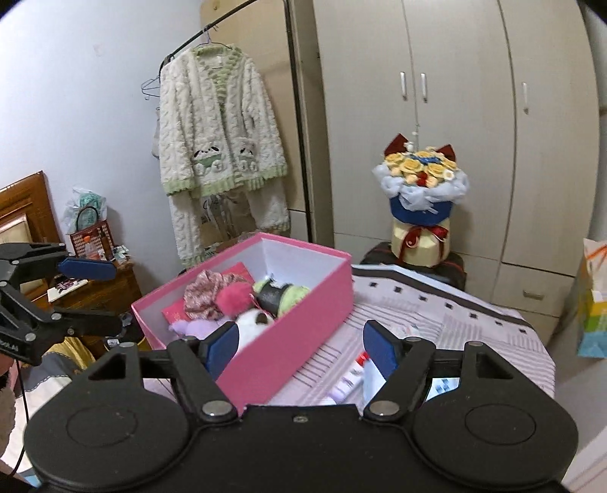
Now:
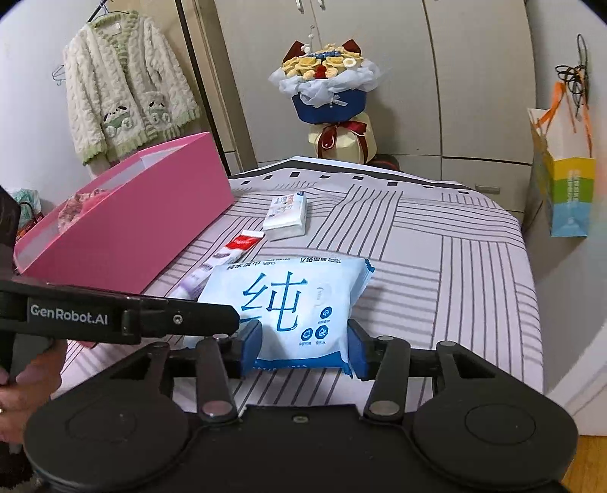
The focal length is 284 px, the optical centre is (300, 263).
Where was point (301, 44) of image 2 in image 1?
[404, 140]
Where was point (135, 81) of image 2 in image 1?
[230, 123]
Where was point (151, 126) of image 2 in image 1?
[239, 173]
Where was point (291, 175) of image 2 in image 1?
[395, 289]
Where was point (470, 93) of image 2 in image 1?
[537, 208]
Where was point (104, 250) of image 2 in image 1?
[268, 360]
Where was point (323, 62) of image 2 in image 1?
[424, 167]
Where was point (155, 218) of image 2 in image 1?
[305, 332]
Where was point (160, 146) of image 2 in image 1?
[290, 241]
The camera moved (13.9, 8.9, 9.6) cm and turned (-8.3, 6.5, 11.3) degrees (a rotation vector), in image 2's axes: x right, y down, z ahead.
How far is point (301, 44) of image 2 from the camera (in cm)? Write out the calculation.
Same point in image 1: (404, 140)
Lens distortion: too large to triangulate
Depth by eye ≈ 63.3 cm
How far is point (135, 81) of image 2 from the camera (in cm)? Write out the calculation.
Same point in image 1: (230, 123)
Lens distortion: too large to triangulate
Depth by eye ≈ 81.9 cm
